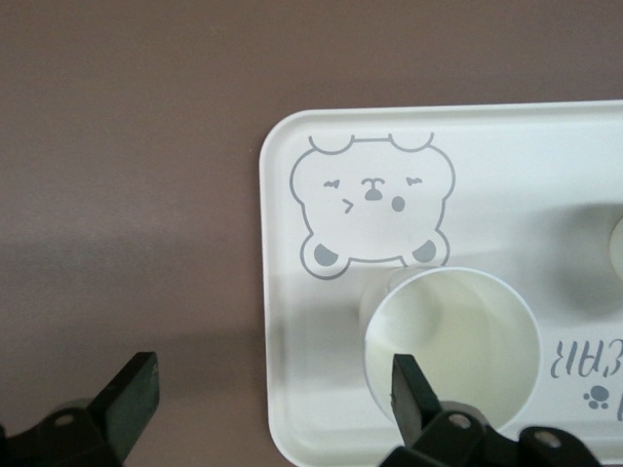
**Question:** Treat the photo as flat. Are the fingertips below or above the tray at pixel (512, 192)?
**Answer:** below

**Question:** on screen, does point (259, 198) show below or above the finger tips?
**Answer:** above

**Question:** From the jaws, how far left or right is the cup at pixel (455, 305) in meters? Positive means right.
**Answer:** +0.107

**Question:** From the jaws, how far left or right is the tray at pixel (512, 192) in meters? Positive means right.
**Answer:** +0.145

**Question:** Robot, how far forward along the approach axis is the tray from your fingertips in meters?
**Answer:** 0.093

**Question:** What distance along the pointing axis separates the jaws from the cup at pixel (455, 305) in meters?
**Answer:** 0.085

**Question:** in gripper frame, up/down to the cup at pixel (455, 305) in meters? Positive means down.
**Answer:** -0.005

